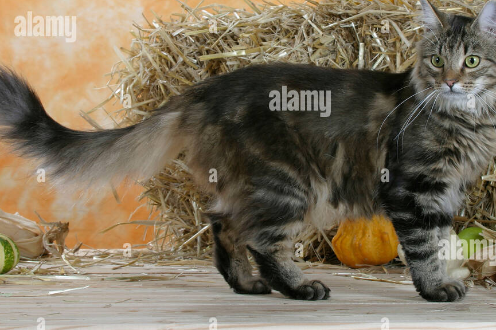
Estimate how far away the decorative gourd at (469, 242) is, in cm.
266.2
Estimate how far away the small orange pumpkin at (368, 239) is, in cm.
291.2
